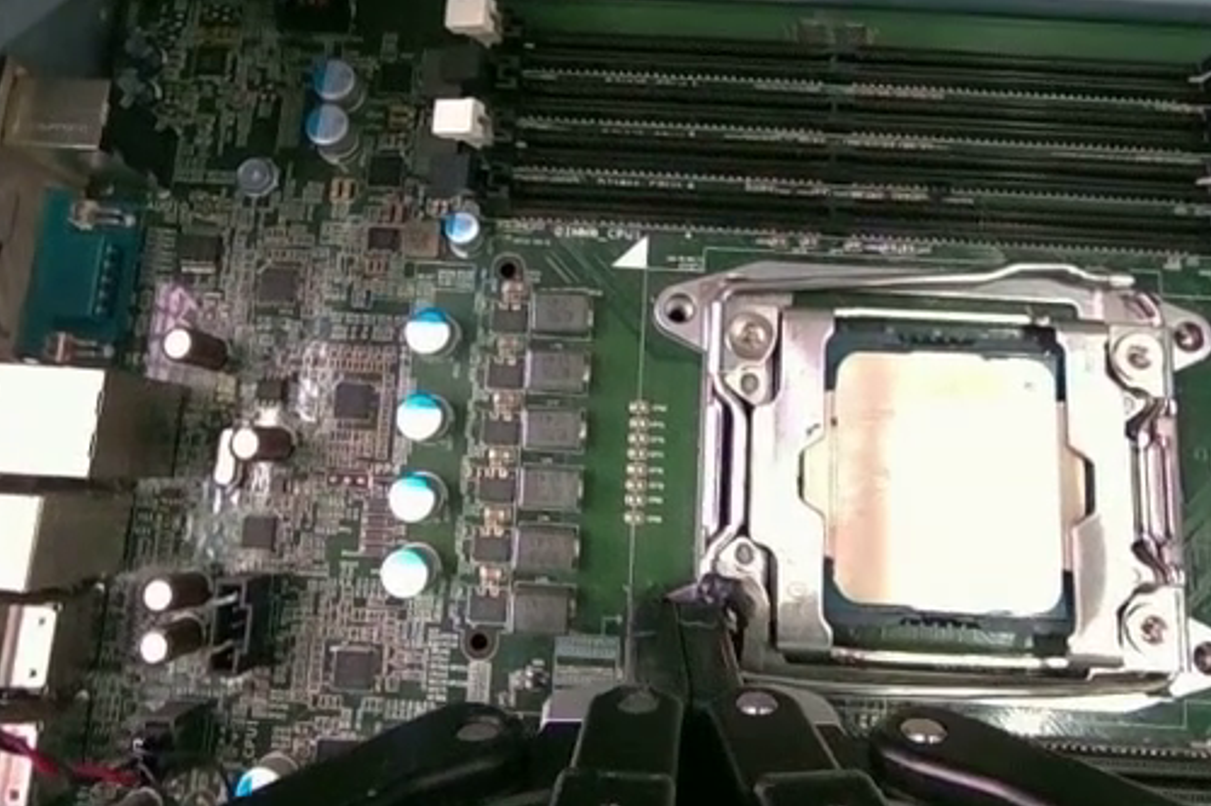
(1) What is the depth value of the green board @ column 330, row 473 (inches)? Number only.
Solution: 6.8
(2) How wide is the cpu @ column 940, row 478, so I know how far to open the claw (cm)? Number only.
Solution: 4.4
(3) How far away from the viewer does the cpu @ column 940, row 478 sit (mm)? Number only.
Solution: 165
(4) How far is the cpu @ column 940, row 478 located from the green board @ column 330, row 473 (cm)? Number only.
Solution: 10.8
